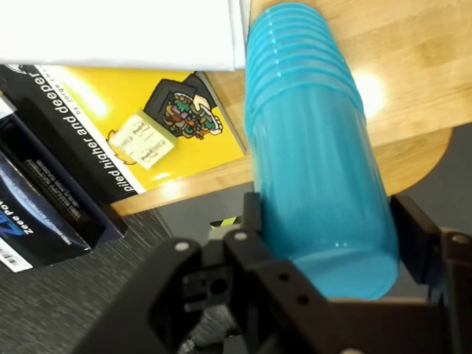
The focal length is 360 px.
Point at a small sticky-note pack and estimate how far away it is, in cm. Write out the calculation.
Position in the image: (142, 140)
Opposite edges: (123, 124), (163, 155)
Size in pixels = √((163 - 123)² + (155 - 124)²) = 51 px
Physical size ≈ 5.1 cm
Distance from the camera = focal length × physical size / size in pixels = 360 × 5.1 / 51 = 36.0 cm
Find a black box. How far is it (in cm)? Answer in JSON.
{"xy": [31, 196], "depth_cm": 38.7}
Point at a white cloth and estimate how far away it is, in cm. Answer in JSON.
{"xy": [120, 32], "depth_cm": 30.1}
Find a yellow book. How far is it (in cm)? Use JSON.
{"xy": [202, 157], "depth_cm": 40.2}
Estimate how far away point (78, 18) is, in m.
0.292
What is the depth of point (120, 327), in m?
0.082
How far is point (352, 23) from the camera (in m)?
0.320
